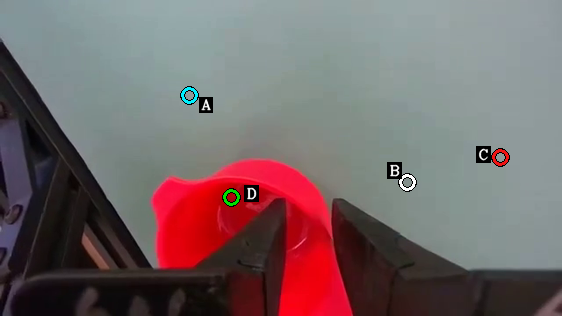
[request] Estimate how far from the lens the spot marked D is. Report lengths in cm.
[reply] Roughly 15.8 cm.
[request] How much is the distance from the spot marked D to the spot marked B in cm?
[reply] Roughly 9.5 cm.
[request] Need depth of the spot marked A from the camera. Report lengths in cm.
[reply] Roughly 15.4 cm.
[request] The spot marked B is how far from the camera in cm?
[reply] Roughly 14.8 cm.
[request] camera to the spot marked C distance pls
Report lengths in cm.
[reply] Roughly 13.6 cm.
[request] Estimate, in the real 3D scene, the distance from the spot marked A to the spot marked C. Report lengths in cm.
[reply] Roughly 16.1 cm.
